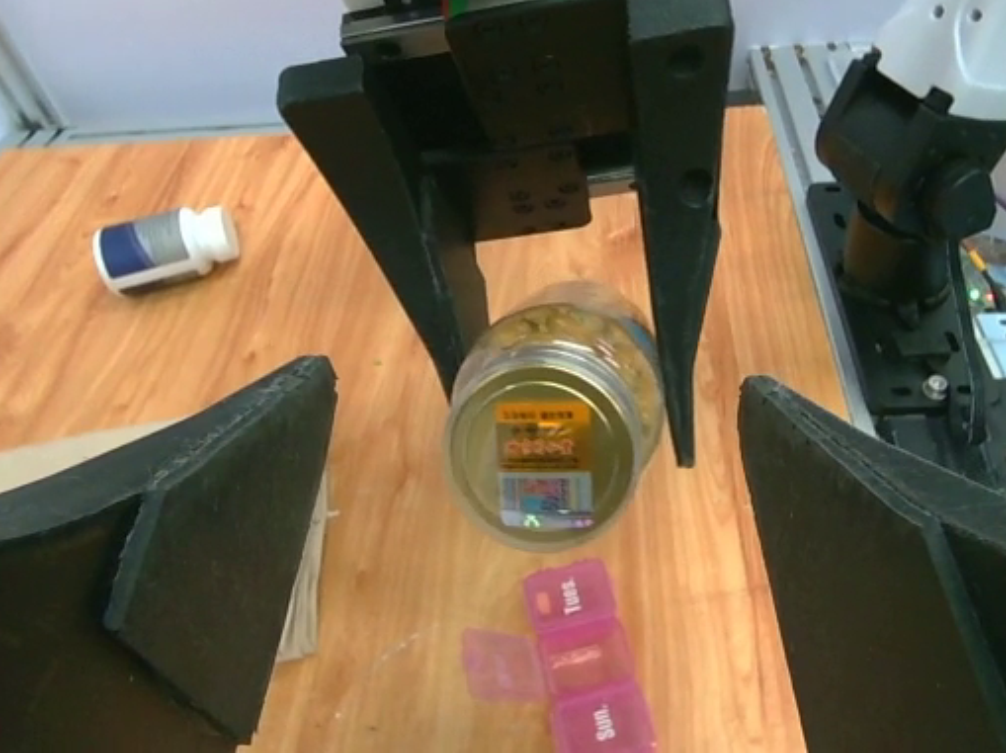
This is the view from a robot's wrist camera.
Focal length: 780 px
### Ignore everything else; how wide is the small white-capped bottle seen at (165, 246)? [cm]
4.7

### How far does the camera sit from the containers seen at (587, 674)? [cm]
33.7

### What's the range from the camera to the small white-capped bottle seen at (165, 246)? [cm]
53.3

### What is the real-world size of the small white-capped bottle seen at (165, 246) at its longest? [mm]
94

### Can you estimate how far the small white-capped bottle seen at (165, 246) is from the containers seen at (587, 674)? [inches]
15.6

